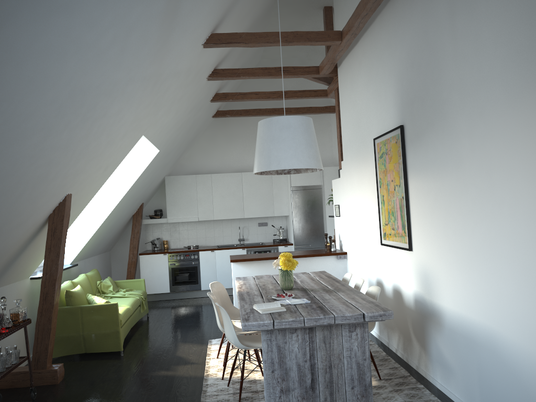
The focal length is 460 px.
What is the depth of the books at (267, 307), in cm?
374.4
